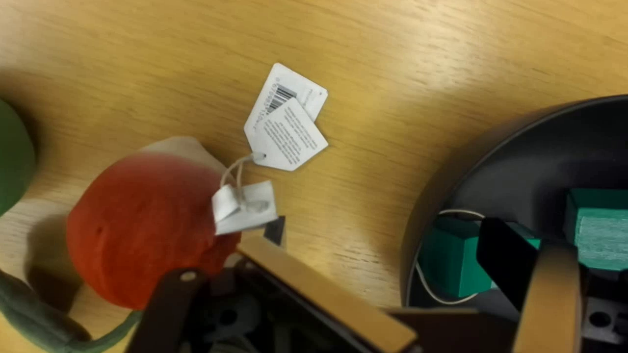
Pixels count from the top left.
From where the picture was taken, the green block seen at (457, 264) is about 18 centimeters away.
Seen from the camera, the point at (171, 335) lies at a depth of 8 centimeters.
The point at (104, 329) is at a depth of 23 centimeters.
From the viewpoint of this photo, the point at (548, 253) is 12 centimeters away.
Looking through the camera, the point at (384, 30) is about 19 centimeters away.
